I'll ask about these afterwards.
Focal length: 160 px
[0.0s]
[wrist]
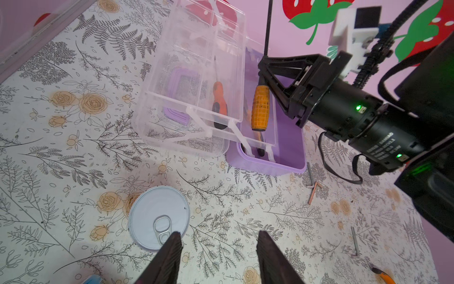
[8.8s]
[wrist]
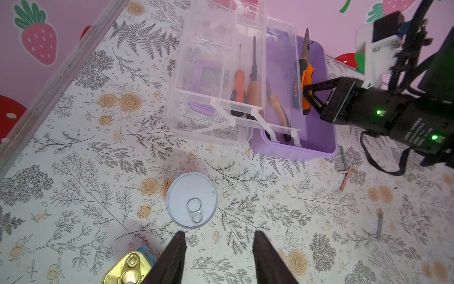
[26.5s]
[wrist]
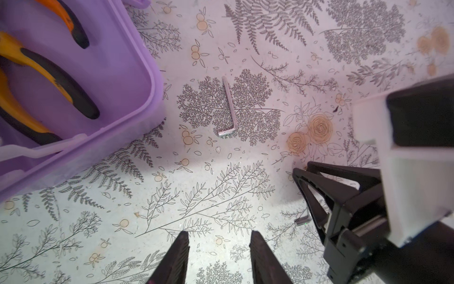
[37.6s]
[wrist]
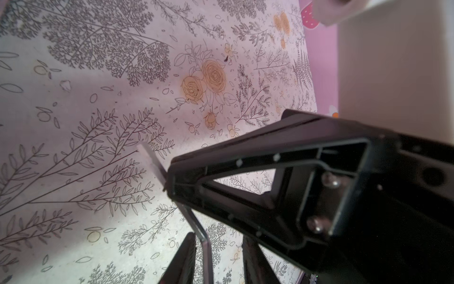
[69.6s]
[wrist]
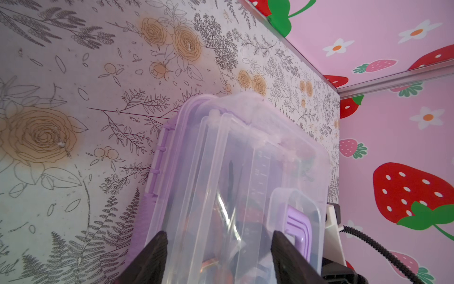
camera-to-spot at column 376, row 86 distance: 22 inches
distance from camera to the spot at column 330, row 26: 14 inches
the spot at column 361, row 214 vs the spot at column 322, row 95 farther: The spot at column 361, row 214
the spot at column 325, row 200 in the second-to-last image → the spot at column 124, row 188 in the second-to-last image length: 5 inches
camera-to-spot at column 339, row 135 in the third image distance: 9 inches
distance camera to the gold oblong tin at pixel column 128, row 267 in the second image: 8 inches
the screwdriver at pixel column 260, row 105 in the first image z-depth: 10 inches
